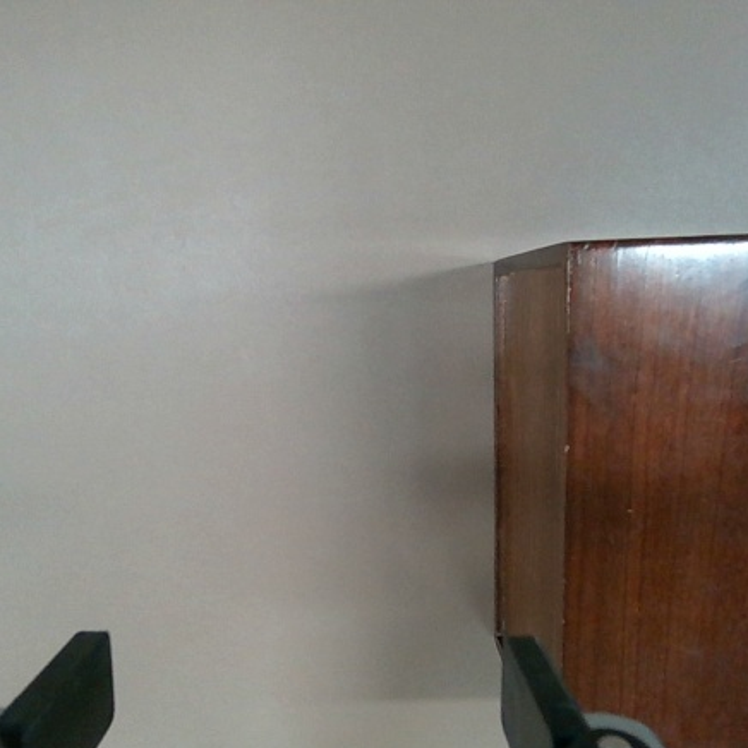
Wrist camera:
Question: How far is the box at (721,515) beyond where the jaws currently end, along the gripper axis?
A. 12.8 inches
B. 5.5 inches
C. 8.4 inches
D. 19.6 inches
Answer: C.

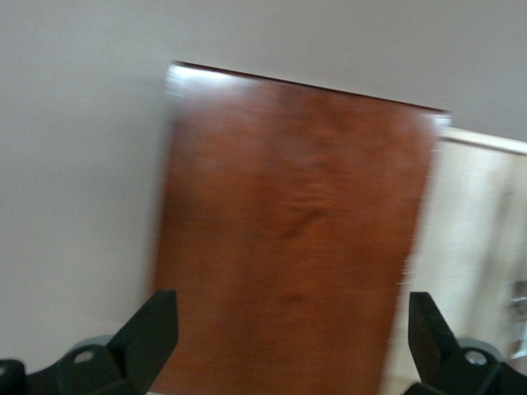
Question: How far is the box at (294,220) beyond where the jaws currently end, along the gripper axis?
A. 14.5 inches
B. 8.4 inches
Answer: B.

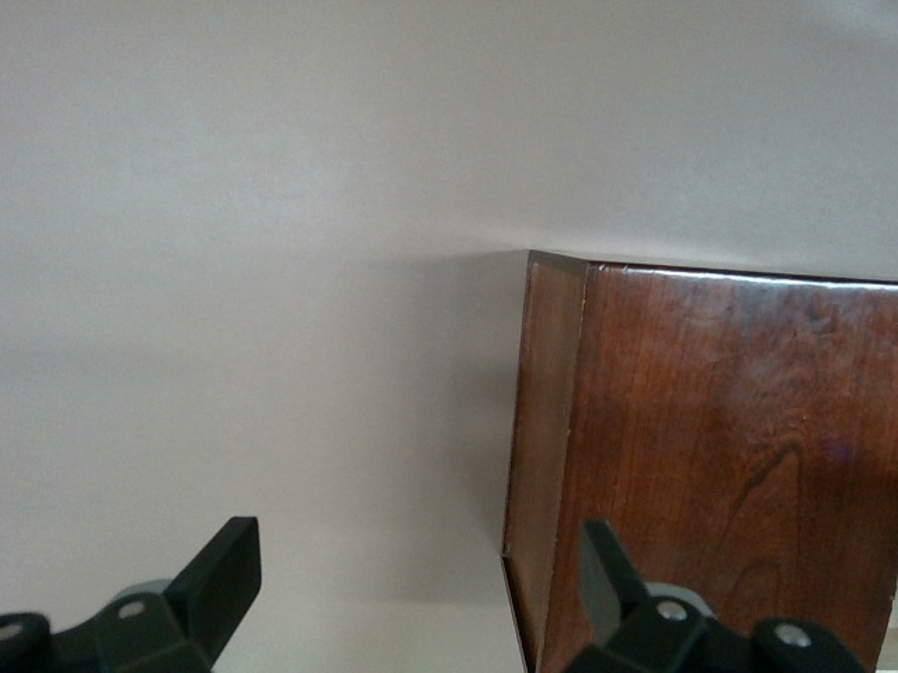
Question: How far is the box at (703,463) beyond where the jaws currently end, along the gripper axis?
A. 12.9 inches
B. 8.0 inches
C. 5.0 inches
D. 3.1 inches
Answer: B.

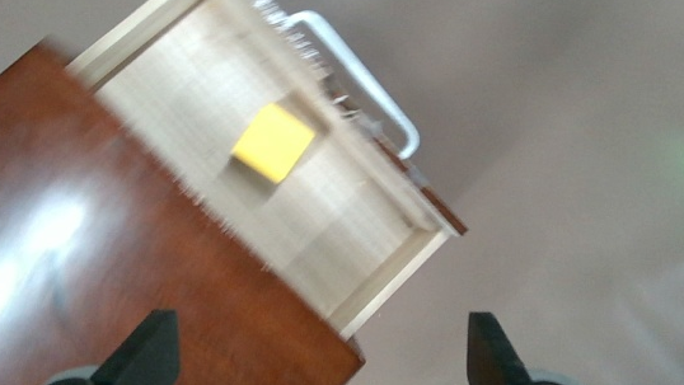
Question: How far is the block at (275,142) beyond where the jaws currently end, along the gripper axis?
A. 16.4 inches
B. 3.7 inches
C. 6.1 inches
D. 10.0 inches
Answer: D.

